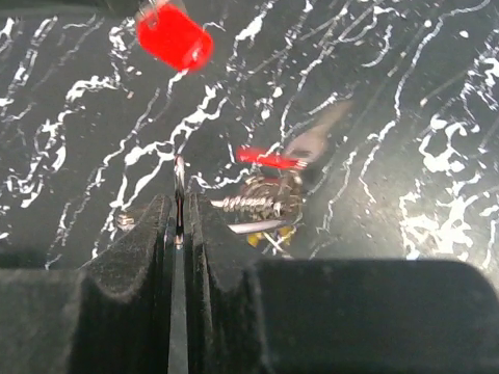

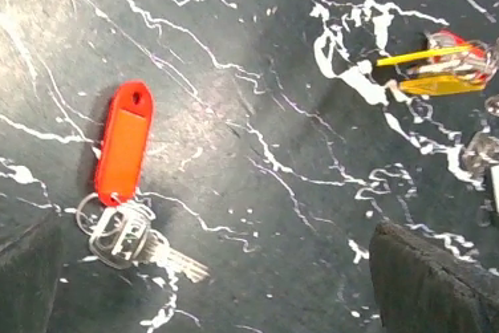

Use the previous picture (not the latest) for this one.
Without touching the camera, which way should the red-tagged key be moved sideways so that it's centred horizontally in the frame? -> right
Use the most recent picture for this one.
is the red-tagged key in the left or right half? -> left
